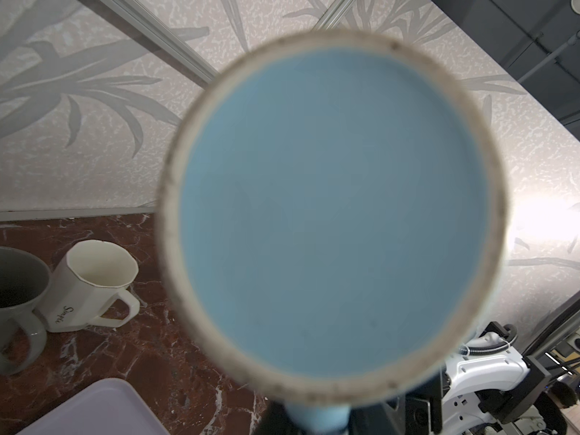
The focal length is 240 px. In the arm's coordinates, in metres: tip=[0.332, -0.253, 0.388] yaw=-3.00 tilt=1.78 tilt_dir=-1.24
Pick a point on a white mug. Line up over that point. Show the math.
White mug: at (92, 286)
Where the gripper would land: below the image
Offset right in the image ≈ -0.177 m
Offset up in the image ≈ 0.219 m
Image right, in the arm's axes = (cos(yaw), sin(yaw)) = (cos(-3.00), sin(-3.00)) = (-0.990, -0.141)
Image up, in the arm's axes = (-sin(yaw), cos(yaw)) = (0.141, -0.990)
Move = offset right × image right + offset up × image up = -0.177 × (-0.990, -0.141) + 0.219 × (0.141, -0.990) = (0.206, -0.192) m
Goal = tip + move = (0.332, -0.253) + (0.206, -0.192) = (0.538, -0.445) m
Distance to move = √(0.206² + (-0.192)²) = 0.282 m
Lined up before moving (within 0.02 m)? 0.282 ≥ 0.02, so no
